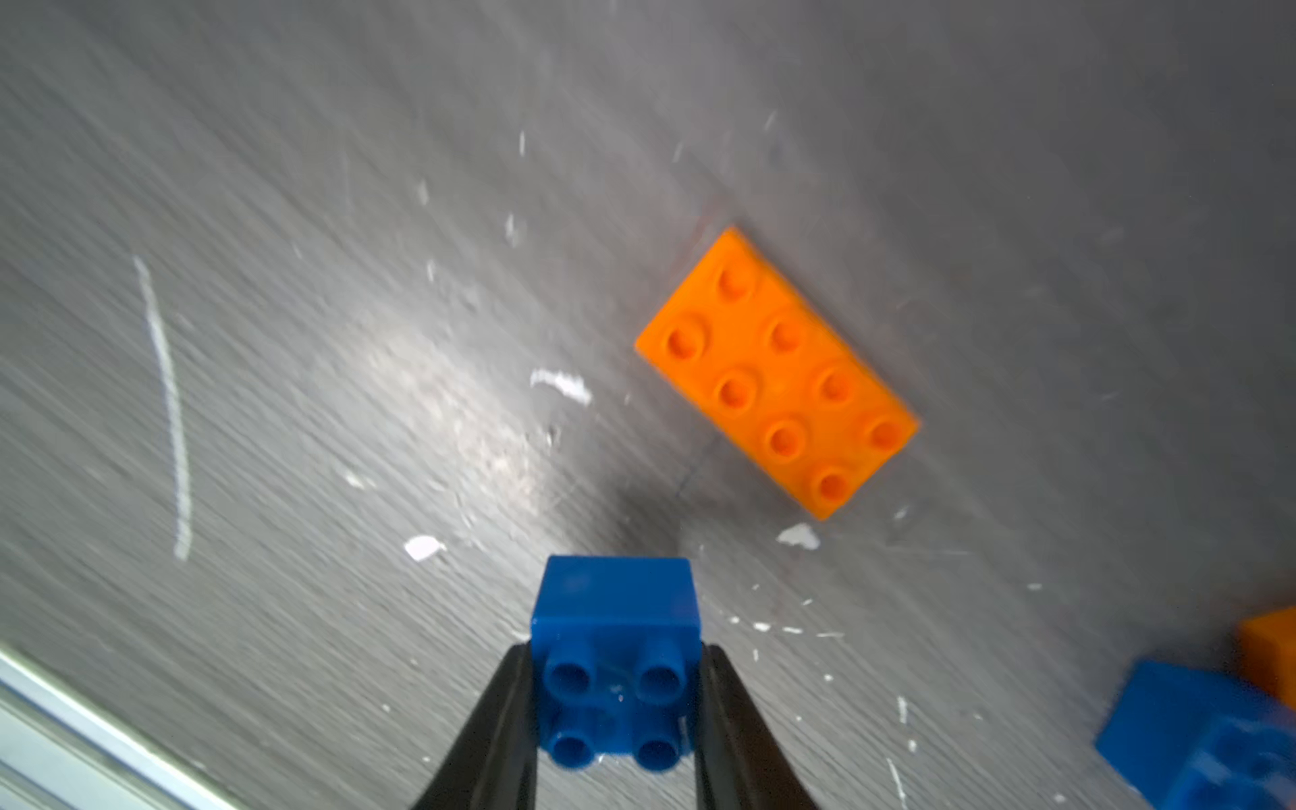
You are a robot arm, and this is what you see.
Along its longest axis, how long is the orange rectangular lego brick at [740, 344]?
1) 4 cm 2) 17 cm 3) 10 cm 4) 6 cm
=> 4) 6 cm
How far is the blue brick at [614, 619] from me, looking through this camera?
1) 14 cm 2) 8 cm
=> 2) 8 cm
